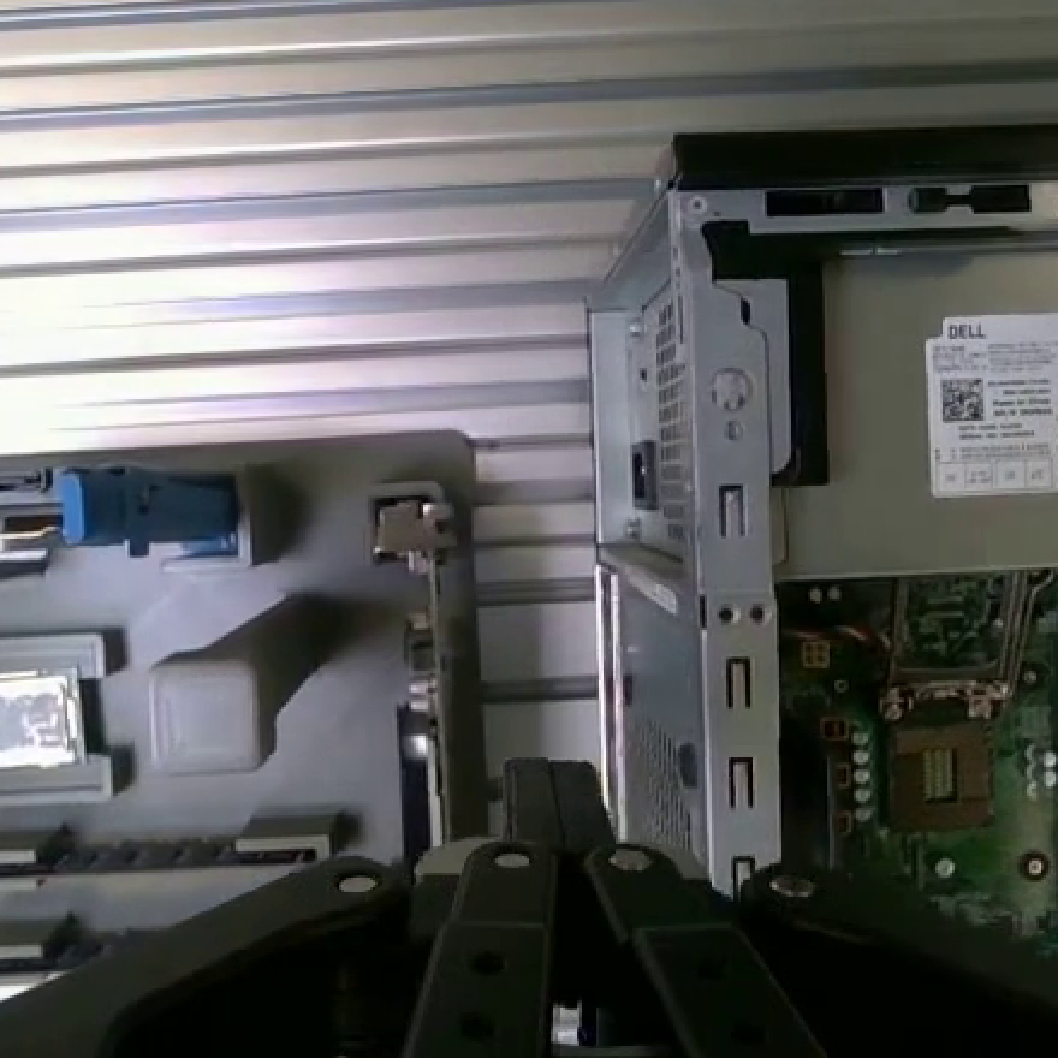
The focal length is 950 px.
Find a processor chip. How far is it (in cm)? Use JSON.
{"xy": [30, 705], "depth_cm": 36.1}
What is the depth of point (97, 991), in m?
0.084
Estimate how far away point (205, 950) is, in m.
0.092
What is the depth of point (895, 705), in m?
0.365
